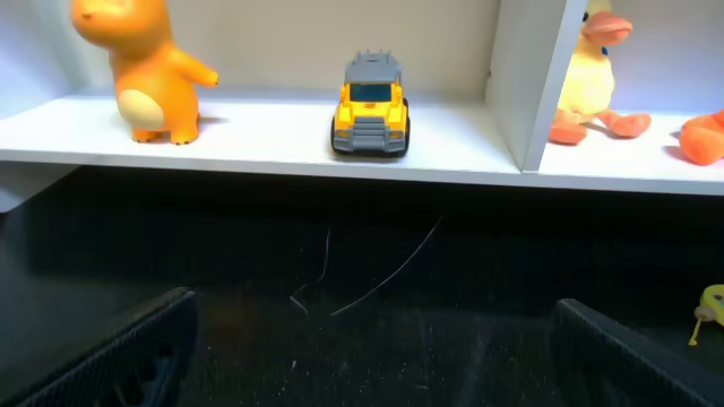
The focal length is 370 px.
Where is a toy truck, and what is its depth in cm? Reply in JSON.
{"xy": [370, 122], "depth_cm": 27.4}
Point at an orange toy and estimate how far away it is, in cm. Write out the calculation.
Position in the image: (703, 130)
Edge pixels: (701, 117), (701, 164)
Size in the image = 164 - 117 = 47 px
True size ≈ 3.7 cm
Distance from the camera = focal length × true size / size in the image = 370 × 3.7 / 47 = 29.1 cm
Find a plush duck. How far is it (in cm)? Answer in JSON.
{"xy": [589, 84], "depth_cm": 31.7}
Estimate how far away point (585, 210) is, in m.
0.392
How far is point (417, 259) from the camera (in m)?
0.334
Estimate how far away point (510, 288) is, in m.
0.302
